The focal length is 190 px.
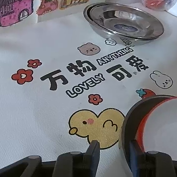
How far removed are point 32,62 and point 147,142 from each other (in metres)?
0.20

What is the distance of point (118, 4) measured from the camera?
1.368 feet

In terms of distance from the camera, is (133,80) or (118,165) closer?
(118,165)

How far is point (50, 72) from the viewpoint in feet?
0.88

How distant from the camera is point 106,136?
21.1cm

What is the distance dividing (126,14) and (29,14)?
21.3 centimetres

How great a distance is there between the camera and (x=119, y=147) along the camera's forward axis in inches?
7.64

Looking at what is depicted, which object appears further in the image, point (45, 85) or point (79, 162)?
point (45, 85)

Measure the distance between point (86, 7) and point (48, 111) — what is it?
0.830ft

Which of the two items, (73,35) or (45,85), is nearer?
(45,85)

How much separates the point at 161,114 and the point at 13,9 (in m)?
0.30

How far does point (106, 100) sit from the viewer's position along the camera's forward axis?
24.8 cm

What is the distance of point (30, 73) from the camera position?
0.855 ft

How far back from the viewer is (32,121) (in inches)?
8.24

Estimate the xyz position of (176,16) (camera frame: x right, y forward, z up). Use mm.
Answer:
(269, 526, 234)

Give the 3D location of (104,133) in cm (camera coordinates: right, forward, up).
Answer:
(1.8, 21.3, -5.2)

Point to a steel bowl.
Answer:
[129,117]

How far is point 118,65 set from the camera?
0.993 feet
